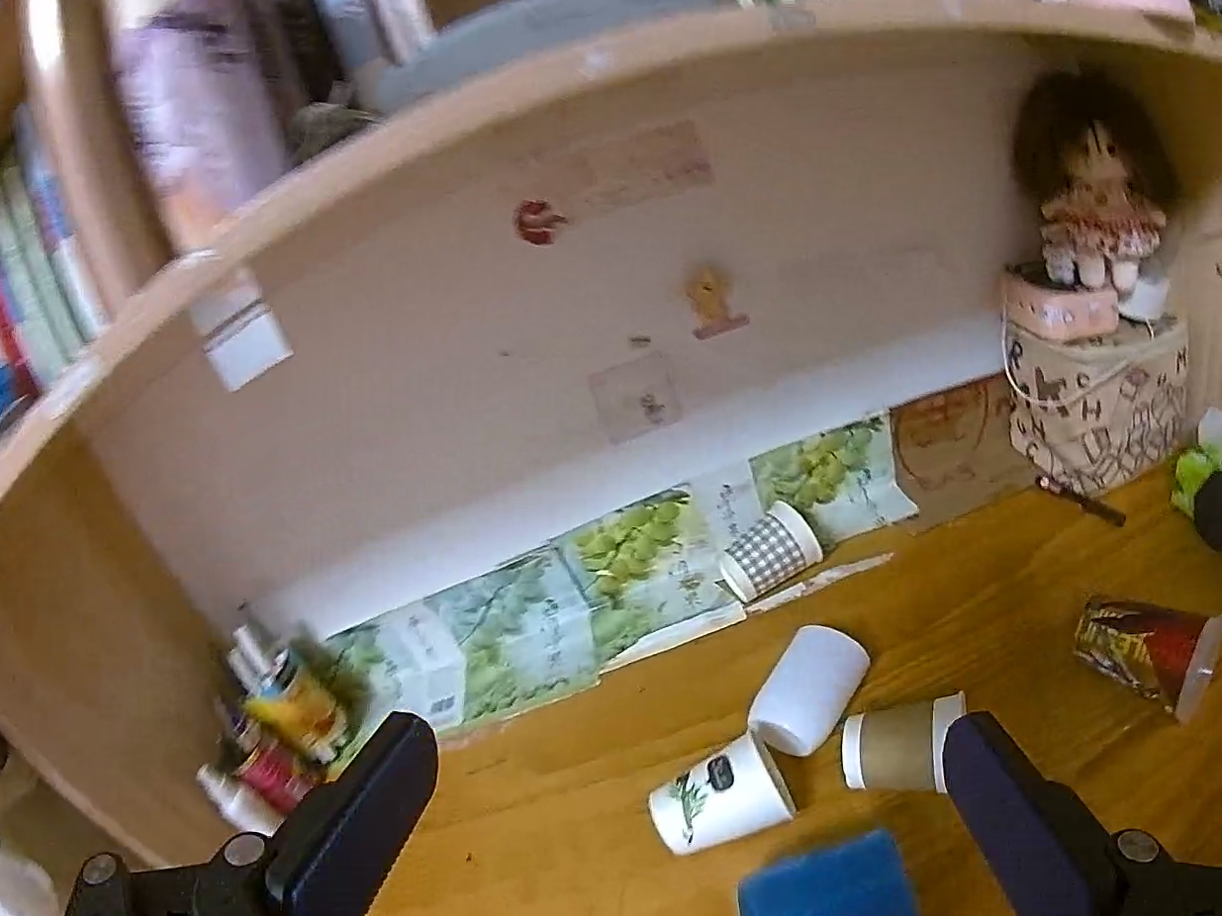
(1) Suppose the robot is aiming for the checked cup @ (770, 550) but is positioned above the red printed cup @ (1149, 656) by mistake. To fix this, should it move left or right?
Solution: Left
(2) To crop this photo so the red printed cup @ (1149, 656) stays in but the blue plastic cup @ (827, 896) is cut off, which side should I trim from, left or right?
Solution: Left
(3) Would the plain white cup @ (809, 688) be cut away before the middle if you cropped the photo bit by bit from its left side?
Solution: No
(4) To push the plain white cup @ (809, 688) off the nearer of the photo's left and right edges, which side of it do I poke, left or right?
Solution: Left
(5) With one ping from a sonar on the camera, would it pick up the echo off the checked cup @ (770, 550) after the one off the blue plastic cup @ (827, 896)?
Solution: Yes
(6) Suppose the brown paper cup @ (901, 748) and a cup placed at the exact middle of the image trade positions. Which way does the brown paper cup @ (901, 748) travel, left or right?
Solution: Left
